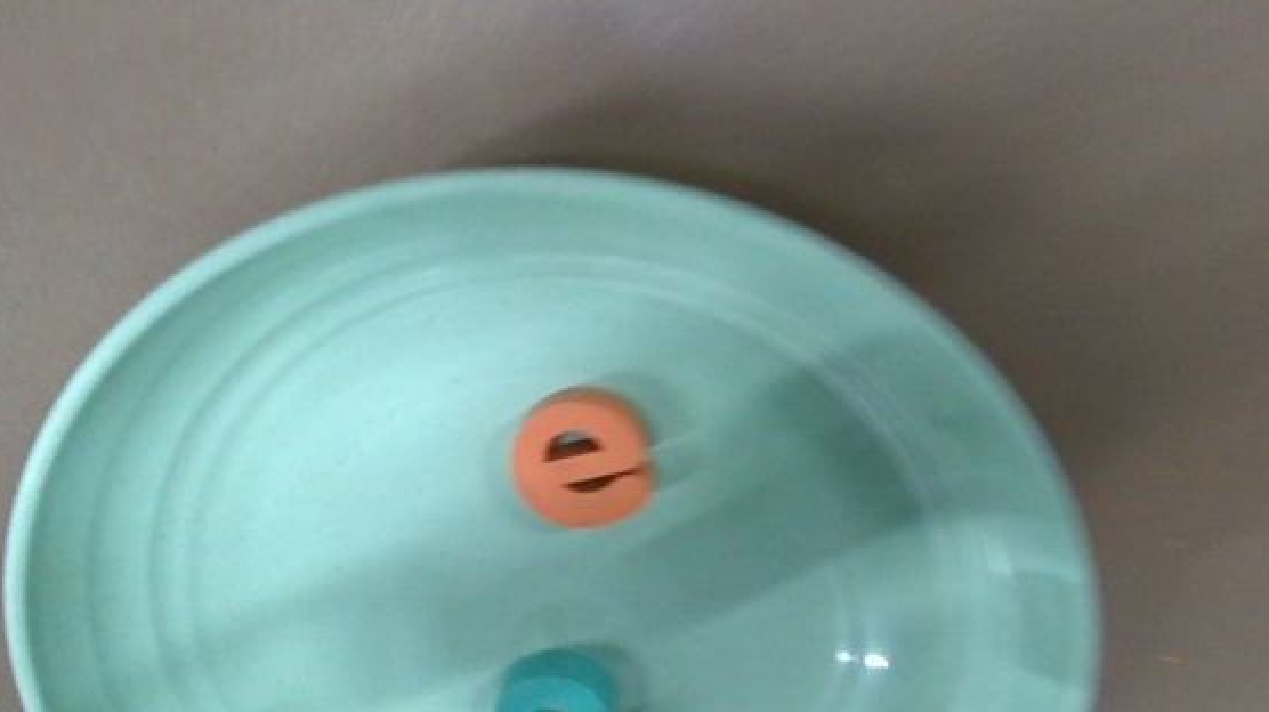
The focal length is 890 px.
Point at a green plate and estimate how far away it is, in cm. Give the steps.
Location: (222, 441)
Endpoints: (5, 569), (1092, 569)
Size in the image = 1092 - 5 = 1087 px
Actual size: about 18.6 cm
Distance from the camera = focal length * actual size / size in the image = 890 * 18.6 / 1087 = 15.2 cm
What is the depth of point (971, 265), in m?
0.159
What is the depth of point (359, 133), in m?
0.148
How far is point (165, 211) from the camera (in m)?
0.153
